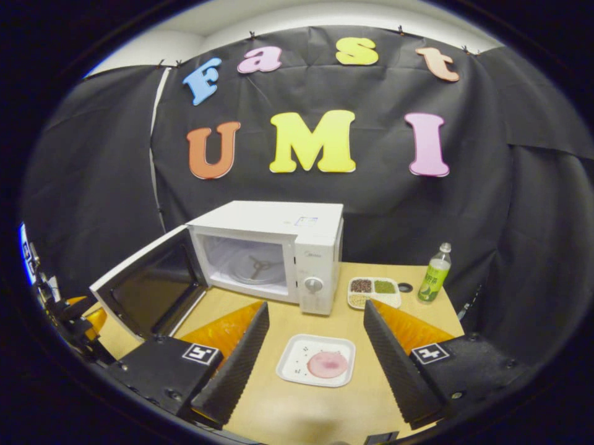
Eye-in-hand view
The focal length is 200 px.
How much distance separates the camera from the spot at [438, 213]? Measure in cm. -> 68.4
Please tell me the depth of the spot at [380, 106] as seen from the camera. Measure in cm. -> 63.6
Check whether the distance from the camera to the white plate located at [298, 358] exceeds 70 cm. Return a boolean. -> false
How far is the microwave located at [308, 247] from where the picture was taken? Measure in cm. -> 39.9
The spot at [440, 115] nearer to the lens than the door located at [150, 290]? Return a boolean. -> false
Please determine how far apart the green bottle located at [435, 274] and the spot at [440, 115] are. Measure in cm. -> 72.7
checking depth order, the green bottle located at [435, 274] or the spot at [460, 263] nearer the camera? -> green bottle located at [435, 274]
